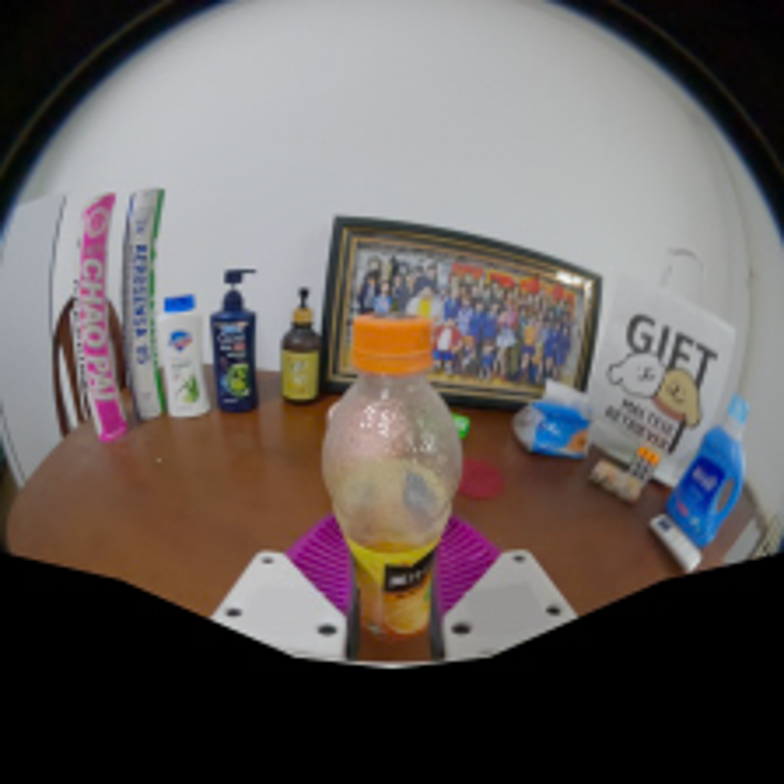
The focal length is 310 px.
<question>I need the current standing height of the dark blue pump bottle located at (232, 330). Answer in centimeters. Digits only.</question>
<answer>19.2</answer>
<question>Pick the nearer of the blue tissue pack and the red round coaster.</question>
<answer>red round coaster</answer>
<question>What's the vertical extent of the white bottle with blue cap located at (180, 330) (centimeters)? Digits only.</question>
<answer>19.7</answer>
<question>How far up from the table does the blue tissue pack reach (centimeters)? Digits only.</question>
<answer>7.9</answer>
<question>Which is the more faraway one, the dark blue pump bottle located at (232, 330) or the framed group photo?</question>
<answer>framed group photo</answer>
